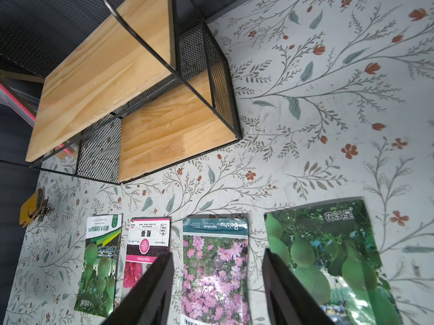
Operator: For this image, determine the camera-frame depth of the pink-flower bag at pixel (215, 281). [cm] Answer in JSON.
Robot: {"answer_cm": 26.5}
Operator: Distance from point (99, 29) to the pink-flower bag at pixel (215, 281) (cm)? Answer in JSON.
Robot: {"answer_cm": 37.9}
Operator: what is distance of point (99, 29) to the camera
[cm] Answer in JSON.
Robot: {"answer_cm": 26.1}
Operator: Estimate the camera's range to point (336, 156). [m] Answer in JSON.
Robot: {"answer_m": 0.228}
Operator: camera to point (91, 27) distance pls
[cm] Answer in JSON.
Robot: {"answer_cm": 46.6}
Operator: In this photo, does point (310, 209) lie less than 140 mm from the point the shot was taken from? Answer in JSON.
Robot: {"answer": false}
